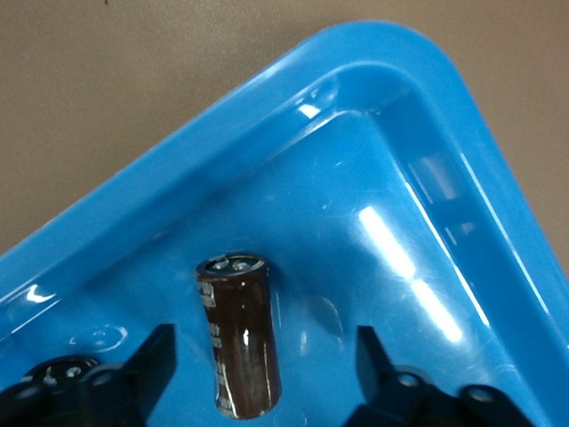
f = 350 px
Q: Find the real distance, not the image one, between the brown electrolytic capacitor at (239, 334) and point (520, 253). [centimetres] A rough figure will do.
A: 11 cm
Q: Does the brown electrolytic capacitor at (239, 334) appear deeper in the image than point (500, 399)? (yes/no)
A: yes
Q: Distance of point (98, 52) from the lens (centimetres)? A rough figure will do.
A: 14 cm
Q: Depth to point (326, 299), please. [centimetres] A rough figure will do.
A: 16 cm
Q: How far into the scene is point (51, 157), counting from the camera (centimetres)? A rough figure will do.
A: 15 cm
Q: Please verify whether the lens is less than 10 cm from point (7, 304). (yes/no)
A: no
